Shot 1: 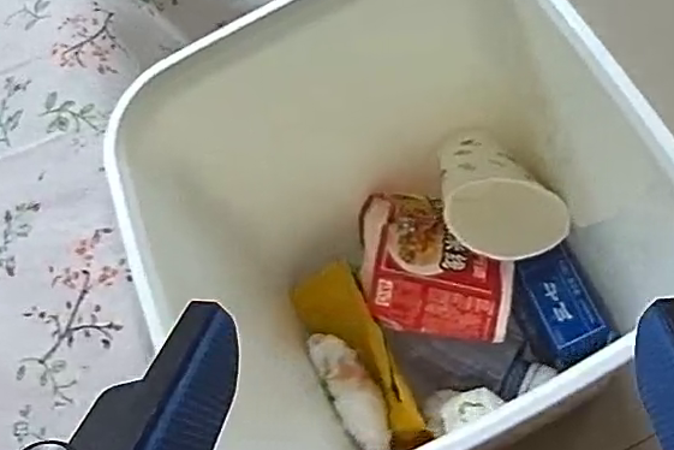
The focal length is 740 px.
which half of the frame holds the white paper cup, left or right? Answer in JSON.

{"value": "right"}

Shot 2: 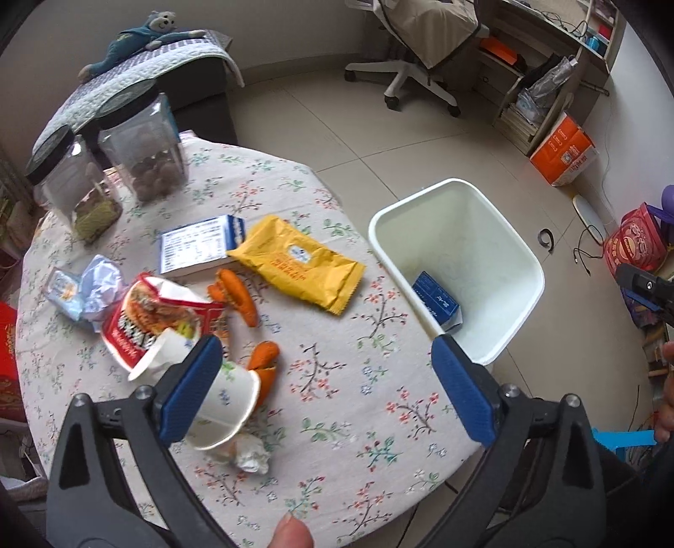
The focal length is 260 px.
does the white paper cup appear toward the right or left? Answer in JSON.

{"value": "left"}

